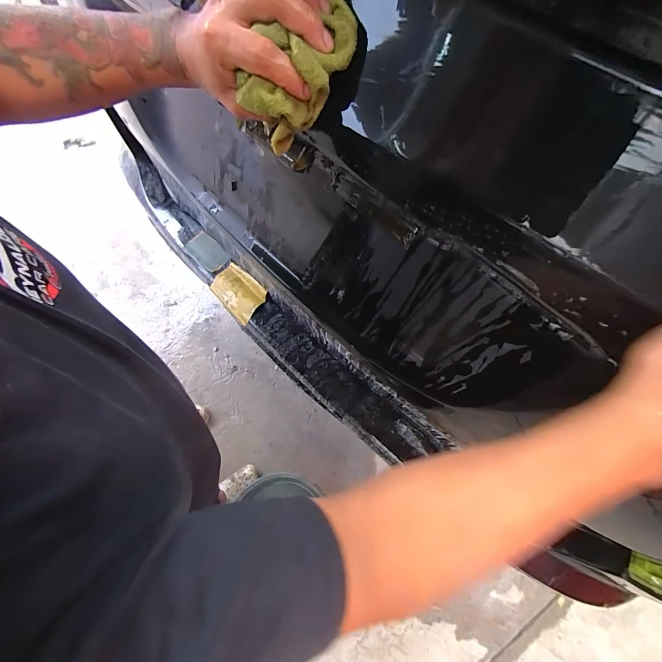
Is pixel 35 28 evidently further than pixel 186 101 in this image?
No

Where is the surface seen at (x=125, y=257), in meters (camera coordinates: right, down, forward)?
(-0.965, -0.347, 1.523)

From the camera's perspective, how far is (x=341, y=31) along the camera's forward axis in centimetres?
24.0

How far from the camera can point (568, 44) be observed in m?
0.187

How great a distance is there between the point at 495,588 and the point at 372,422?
3.156ft

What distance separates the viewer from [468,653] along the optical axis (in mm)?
1047

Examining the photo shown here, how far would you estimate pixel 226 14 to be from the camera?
0.762 feet

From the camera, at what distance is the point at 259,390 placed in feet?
4.463

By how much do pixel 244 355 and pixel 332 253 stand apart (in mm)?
1058

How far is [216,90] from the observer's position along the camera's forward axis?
284mm

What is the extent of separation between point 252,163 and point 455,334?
0.361 metres

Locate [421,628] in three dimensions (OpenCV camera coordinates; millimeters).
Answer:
(297, 973, 1060)

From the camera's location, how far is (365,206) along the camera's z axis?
31.6 cm

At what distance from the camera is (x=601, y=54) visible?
184 millimetres

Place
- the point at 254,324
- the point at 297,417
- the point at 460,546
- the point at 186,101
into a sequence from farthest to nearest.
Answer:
the point at 297,417 → the point at 254,324 → the point at 186,101 → the point at 460,546

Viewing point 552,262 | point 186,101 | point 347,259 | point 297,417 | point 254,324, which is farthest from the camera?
point 297,417

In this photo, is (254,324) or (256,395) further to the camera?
(256,395)

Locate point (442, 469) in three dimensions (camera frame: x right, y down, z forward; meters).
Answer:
(0.081, 0.100, 0.235)

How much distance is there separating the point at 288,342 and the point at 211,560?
57.6 cm

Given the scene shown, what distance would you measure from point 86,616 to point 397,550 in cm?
16.4

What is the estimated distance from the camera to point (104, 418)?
20.2 centimetres

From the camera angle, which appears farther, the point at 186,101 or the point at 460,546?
the point at 186,101

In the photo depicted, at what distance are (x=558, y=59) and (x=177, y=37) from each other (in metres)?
0.295
